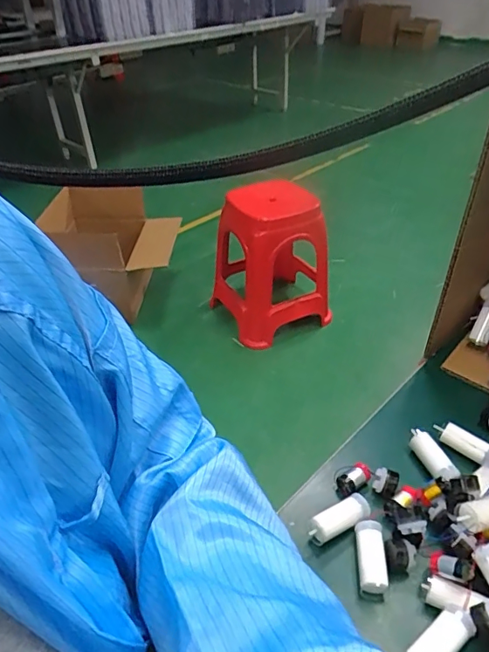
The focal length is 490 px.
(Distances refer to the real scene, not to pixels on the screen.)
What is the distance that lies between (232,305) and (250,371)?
23.3 centimetres

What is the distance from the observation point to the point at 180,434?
361mm

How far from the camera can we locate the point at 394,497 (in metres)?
0.410

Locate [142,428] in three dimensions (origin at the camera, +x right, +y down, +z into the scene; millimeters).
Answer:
(-64, 65, 313)

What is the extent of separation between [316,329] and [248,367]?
29.5 centimetres

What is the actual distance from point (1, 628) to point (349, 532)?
0.264 m

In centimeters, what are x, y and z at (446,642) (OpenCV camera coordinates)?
(12.9, 20.3, 32.0)

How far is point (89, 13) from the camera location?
235.4cm

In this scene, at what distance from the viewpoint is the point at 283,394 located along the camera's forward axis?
5.169ft

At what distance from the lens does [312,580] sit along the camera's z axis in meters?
0.275

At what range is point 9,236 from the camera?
23.6 cm

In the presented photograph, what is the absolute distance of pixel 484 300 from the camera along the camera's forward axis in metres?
0.575

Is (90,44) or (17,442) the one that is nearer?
(17,442)

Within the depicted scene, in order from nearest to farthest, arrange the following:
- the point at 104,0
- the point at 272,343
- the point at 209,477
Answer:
1. the point at 209,477
2. the point at 272,343
3. the point at 104,0

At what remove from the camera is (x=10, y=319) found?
218 mm

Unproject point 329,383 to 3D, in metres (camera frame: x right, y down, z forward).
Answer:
(0.267, 0.181, 1.554)

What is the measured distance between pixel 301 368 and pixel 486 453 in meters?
1.179

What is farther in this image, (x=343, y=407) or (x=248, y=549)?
(x=343, y=407)

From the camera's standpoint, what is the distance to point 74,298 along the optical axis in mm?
268

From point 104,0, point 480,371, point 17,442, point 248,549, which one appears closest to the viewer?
point 17,442

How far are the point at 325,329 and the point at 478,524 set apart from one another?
56.09 inches

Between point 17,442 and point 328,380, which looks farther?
point 328,380

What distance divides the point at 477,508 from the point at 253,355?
1356 millimetres
